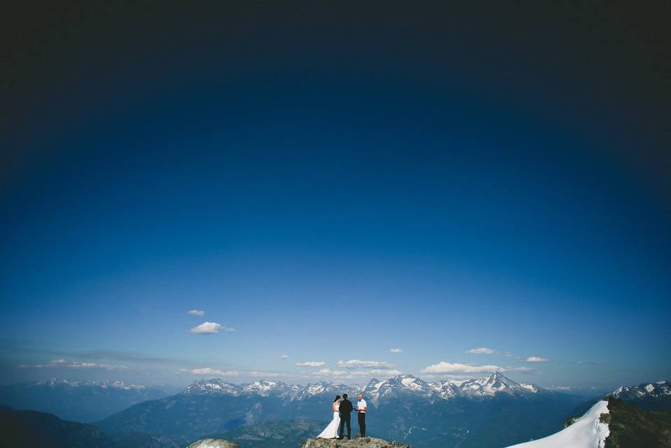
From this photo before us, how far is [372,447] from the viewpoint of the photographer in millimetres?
25922

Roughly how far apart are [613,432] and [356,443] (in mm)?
25247

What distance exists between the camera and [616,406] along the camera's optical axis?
3444 cm

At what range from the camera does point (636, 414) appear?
34.5 meters

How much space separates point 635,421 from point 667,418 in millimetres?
7784

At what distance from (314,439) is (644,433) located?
3371cm

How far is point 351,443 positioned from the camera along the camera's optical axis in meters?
27.3

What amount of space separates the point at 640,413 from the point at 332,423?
112 ft

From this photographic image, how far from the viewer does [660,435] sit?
3378 cm

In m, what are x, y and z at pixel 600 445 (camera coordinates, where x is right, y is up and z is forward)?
(25.79, -21.56, 31.48)

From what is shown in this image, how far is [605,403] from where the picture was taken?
119 ft

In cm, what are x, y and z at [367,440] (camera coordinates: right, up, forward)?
(270, -1839, 2745)

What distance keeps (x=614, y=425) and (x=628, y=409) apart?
4.53 m

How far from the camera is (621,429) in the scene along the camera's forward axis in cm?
3134

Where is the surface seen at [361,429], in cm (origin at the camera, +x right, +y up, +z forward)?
(220, -1770, 2788)

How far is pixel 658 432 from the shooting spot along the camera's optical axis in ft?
111

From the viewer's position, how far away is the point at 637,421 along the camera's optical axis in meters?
33.5

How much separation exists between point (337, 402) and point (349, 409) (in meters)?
1.43
